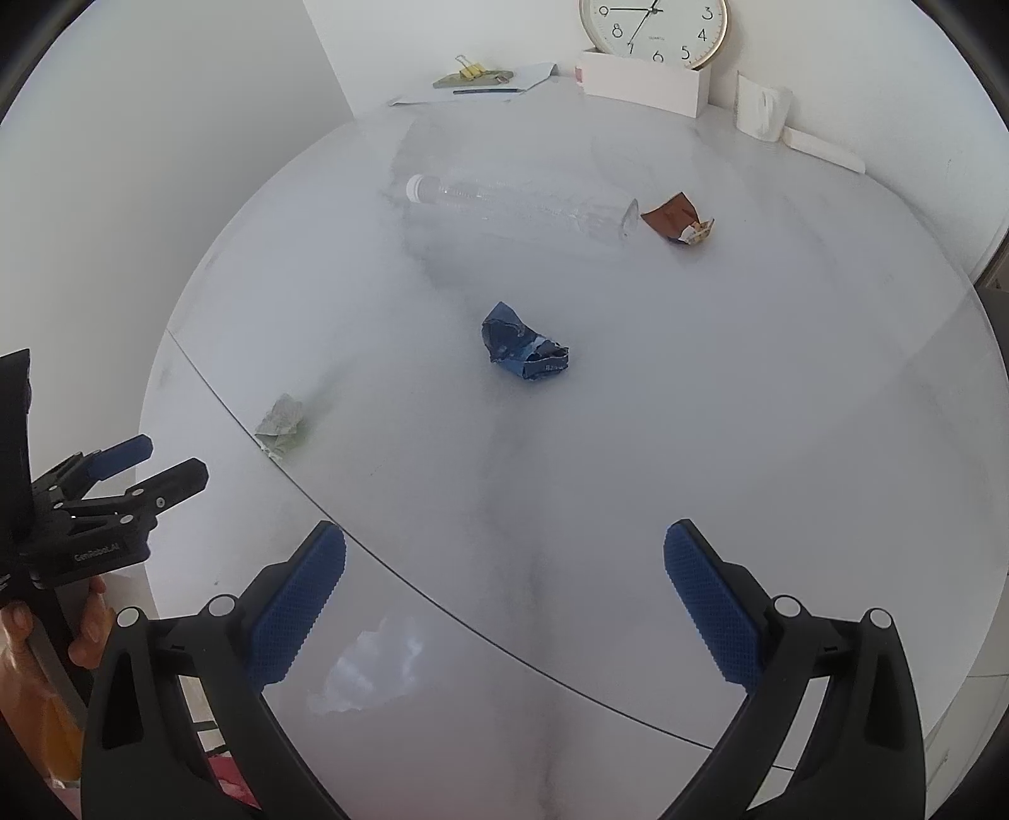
Measured end to end, the blue wrapper near 523,344 is approximately 61mm.
Side to side, the width of the blue wrapper near 523,344 is about 33mm.
The blue wrapper near 523,344 lies at roughly 263mm from the camera.
